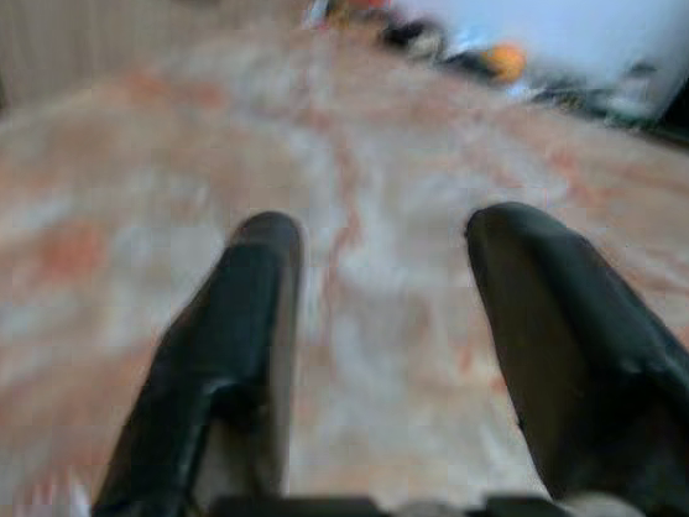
Q1. What's the straight distance from the surface at (x=565, y=130) over to the surface at (x=97, y=147)? Give it in centimetres.
A1. Best guess: 70.1 centimetres.

Q2. Tell me which of the surface at (x=97, y=147) and the surface at (x=565, y=130) sits nearer to the lens.
A2. That would be the surface at (x=97, y=147).

Q3. Range to the surface at (x=384, y=377)? Give it in centimetres.
A3. It's about 30.1 centimetres away.

